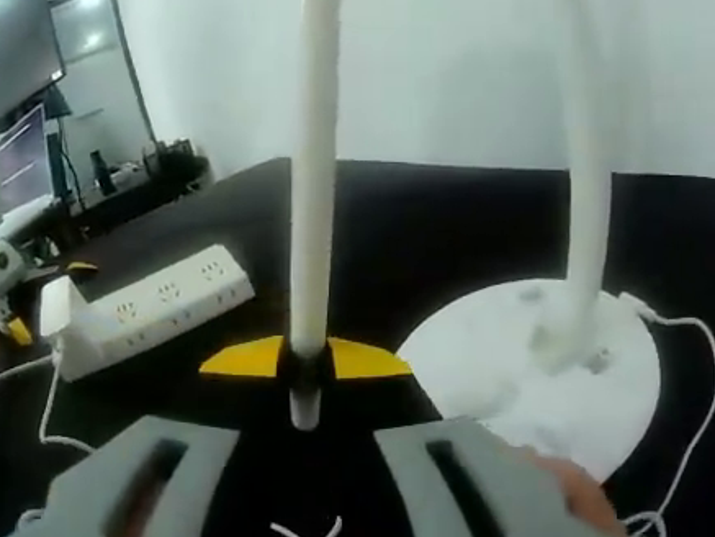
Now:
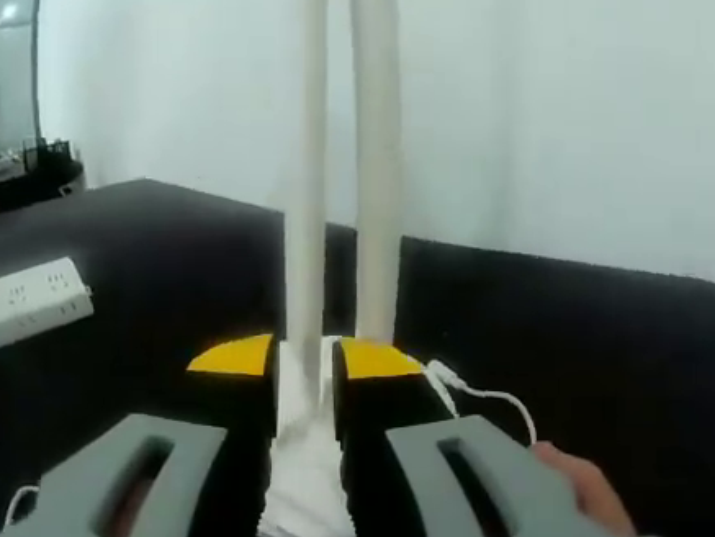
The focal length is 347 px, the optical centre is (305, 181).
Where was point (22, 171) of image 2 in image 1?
[145, 177]
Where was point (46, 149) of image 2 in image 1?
[167, 152]
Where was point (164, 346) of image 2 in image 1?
[342, 318]
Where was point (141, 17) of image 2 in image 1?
[234, 3]
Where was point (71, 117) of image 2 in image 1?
[182, 117]
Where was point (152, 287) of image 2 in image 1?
hidden
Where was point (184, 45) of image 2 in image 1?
[288, 18]
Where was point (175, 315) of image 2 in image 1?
[347, 283]
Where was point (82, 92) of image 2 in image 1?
[191, 91]
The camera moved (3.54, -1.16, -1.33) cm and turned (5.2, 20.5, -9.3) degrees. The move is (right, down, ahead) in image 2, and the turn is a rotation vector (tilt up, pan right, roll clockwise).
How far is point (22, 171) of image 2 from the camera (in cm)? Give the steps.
Same point in image 1: (145, 177)
Lens distortion: too large to triangulate
Depth ≈ 115.0 cm
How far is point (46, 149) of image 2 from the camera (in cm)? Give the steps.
Same point in image 1: (167, 152)
Lens distortion: too large to triangulate
Depth ≈ 119.2 cm
